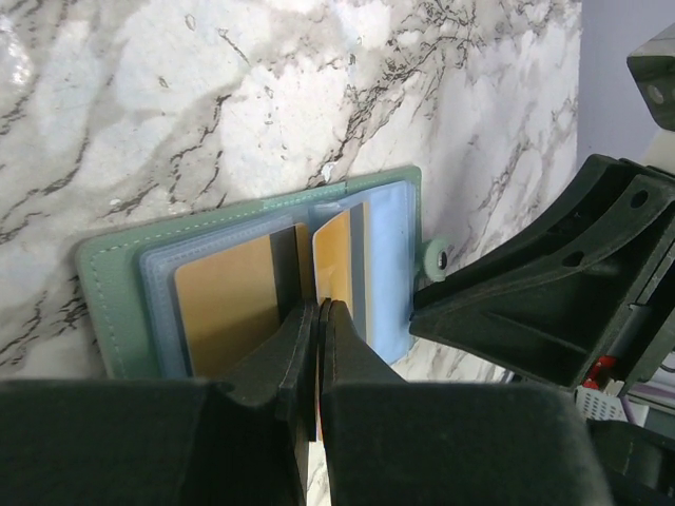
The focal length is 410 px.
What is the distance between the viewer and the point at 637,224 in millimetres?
158

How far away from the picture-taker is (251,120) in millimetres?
132

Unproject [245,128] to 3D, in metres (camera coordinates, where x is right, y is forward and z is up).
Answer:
(-0.030, 0.131, 0.041)

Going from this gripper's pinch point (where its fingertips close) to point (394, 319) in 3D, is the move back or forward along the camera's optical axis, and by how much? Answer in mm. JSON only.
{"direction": "forward", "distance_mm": 58}

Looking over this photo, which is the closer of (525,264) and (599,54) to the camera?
(525,264)

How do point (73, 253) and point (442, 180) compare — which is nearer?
point (73, 253)

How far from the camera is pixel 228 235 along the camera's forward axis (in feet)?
0.414

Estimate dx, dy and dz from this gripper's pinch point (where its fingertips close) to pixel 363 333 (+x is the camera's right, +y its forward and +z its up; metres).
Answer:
(0.017, 0.037, -0.015)

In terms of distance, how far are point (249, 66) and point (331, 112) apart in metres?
0.040

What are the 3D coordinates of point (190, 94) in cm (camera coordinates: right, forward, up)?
(-4.2, 11.5, 4.6)

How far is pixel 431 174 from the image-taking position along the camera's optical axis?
0.227 meters

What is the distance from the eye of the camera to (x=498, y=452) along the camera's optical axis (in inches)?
1.18

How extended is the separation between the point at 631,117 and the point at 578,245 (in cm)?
36.6

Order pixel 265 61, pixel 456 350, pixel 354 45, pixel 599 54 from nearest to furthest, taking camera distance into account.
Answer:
1. pixel 265 61
2. pixel 354 45
3. pixel 456 350
4. pixel 599 54

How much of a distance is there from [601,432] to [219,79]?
427 millimetres

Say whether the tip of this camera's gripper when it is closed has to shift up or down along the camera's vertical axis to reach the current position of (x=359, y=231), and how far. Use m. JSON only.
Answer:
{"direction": "up", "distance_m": 0.030}

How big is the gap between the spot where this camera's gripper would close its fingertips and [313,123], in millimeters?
69

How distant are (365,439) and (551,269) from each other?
0.173 metres

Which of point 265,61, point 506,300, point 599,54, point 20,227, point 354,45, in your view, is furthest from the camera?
point 599,54

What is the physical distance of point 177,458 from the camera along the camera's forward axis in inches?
1.30

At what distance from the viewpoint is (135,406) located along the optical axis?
32 millimetres

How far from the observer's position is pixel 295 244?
0.482ft

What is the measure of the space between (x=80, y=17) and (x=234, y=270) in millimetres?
73

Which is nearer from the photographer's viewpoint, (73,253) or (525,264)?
(73,253)

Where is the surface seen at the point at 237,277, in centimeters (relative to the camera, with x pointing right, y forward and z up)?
(-3.2, 12.9, -0.6)

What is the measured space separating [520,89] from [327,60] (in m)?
0.212

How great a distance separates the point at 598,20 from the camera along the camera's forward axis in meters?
0.397
